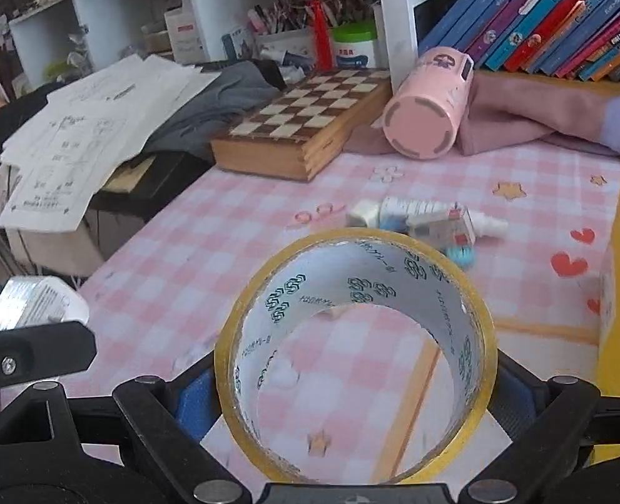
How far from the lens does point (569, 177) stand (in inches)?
17.70

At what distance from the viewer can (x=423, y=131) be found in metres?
0.495

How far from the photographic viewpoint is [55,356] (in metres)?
0.135

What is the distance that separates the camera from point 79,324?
14.9cm

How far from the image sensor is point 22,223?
2.024ft

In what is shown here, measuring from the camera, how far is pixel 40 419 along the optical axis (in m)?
0.076

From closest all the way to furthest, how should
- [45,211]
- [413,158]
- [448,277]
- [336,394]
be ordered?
[448,277], [336,394], [413,158], [45,211]

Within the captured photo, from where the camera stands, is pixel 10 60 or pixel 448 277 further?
pixel 10 60

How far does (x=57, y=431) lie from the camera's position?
6.8cm

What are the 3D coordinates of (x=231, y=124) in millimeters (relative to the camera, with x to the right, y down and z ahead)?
(-104, -165, 593)

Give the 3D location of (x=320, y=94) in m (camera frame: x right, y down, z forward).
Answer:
(0.012, -0.221, 0.633)

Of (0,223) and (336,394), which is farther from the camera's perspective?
(0,223)

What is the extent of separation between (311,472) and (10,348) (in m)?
0.201

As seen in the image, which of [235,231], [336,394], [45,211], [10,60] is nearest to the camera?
[336,394]

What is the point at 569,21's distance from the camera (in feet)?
1.692

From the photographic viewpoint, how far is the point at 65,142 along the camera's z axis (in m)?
0.708

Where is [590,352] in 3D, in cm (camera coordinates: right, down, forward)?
(19.6, 7.3, 28.2)

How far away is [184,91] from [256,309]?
628 millimetres

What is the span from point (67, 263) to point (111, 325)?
43.0 cm

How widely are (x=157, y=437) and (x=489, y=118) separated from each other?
0.551 m

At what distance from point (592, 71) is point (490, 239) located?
37.5cm

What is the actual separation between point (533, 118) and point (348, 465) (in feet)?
1.465

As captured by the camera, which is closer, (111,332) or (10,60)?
(111,332)
